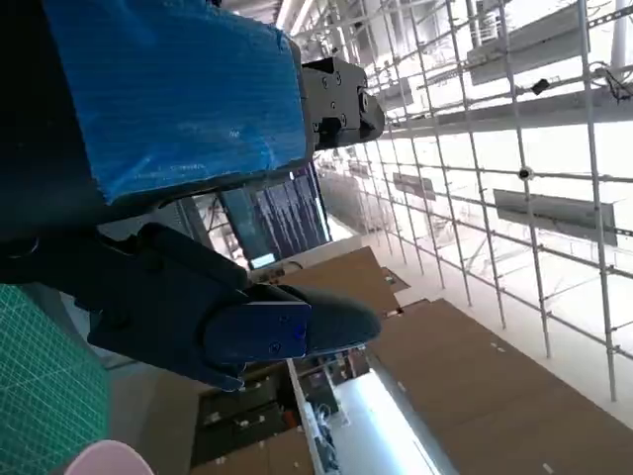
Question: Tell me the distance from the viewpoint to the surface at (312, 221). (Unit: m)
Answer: That's 1.42 m.

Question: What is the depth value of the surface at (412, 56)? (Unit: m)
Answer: About 3.69 m from the camera.

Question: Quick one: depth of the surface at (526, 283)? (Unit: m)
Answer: Approximately 3.15 m.

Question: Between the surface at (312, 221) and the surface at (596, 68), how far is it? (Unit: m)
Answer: Roughly 1.83 m in a straight line.

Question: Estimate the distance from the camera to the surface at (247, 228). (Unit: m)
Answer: 1.36 m, roughly.

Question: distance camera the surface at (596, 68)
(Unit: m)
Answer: I'd say 2.04 m.

